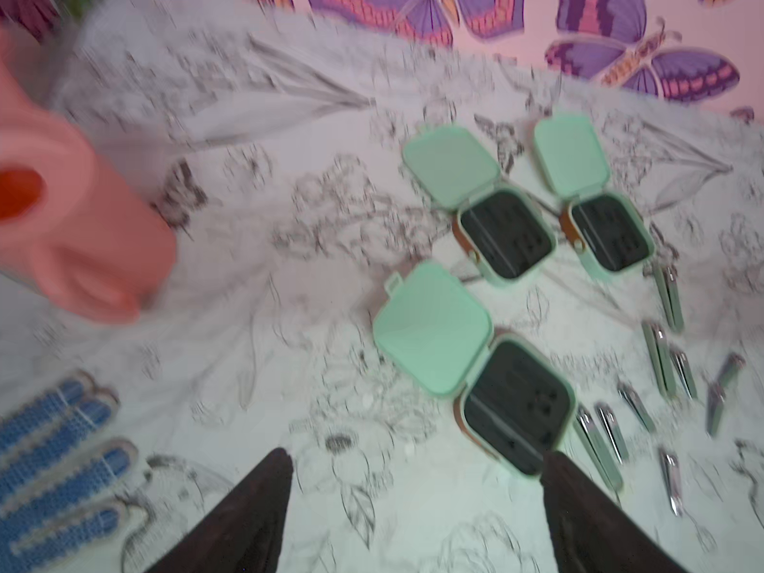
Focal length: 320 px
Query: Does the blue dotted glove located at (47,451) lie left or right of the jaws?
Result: left
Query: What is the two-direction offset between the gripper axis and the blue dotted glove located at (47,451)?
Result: left: 28.5 centimetres / down: 13.2 centimetres
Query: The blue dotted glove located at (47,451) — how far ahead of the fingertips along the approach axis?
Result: about 10.5 centimetres
